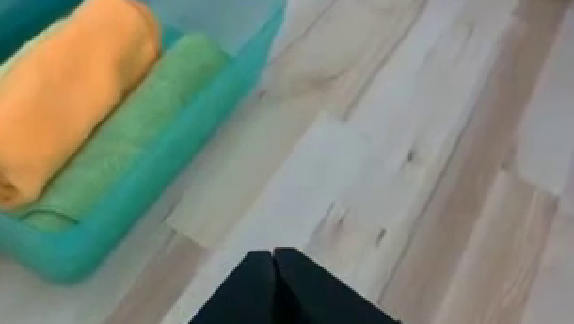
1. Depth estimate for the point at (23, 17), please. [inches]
It's 17.3 inches away.
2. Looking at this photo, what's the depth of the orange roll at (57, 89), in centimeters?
33.5 centimeters or so.
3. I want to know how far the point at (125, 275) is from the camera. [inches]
Looks like 13.8 inches.
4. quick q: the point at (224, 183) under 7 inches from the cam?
No.
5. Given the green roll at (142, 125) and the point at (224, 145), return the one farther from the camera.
The point at (224, 145), I'd say.
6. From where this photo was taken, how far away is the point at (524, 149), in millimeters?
It's about 480 millimeters away.
